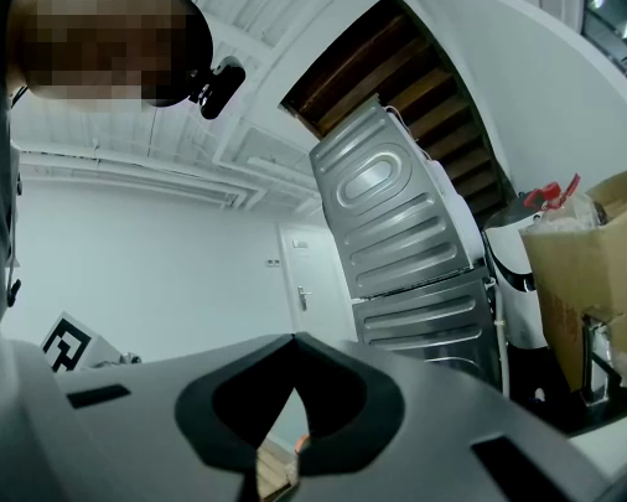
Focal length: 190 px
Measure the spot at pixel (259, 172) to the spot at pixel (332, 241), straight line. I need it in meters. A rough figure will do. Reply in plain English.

The direct distance between the spot at pixel (259, 172) and the spot at pixel (332, 241) works out to 2.03 meters.

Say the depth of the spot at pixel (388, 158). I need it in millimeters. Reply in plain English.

The spot at pixel (388, 158) sits 691 millimeters from the camera.

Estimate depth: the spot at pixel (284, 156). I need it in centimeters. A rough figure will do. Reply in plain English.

In camera coordinates, the spot at pixel (284, 156) has a depth of 210 centimeters.

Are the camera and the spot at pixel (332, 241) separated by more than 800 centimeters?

no

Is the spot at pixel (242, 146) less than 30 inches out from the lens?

no

